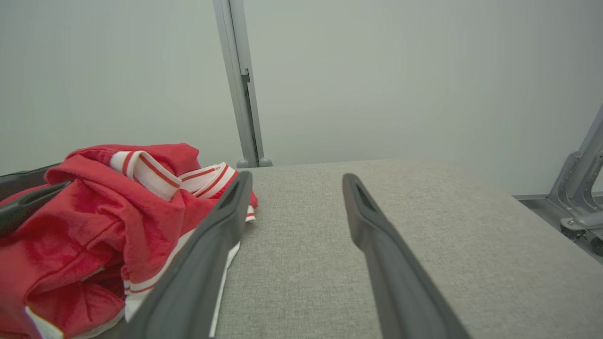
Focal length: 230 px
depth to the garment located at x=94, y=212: 6 inches
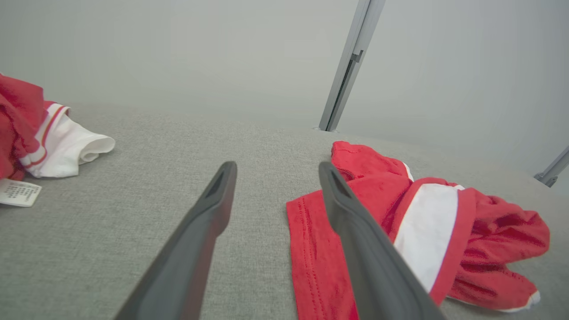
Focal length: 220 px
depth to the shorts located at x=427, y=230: 7 inches
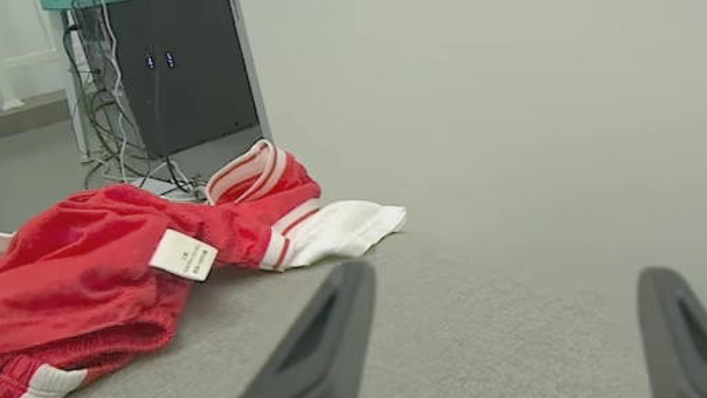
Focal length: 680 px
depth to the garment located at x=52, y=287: 15 inches
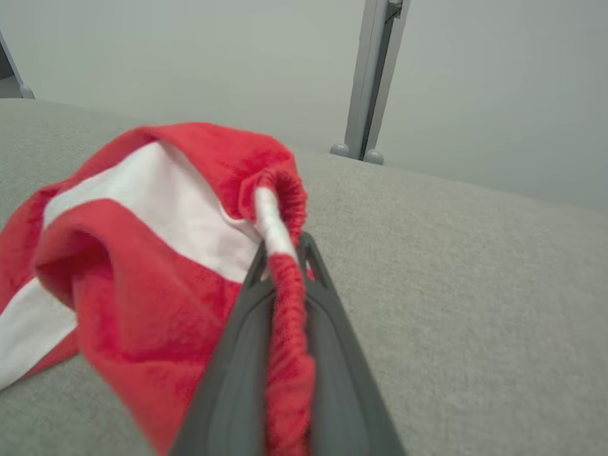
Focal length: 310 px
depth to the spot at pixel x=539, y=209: 11 inches
